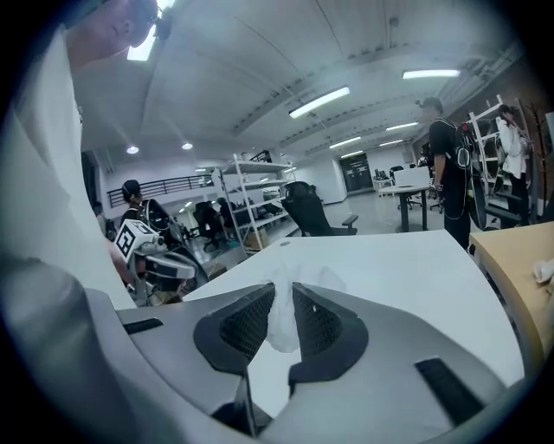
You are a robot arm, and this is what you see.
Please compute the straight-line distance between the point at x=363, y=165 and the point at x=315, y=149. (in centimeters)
Roughly 221.1 centimeters
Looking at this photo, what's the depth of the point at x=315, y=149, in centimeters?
Roughly 515.7 centimeters
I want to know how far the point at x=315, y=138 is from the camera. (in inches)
Roughly 170.5 inches
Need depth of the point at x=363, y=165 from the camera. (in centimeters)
Roughly 498.9 centimeters
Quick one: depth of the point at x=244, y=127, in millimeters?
Roughly 2515 millimeters
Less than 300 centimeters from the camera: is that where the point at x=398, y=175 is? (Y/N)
Y
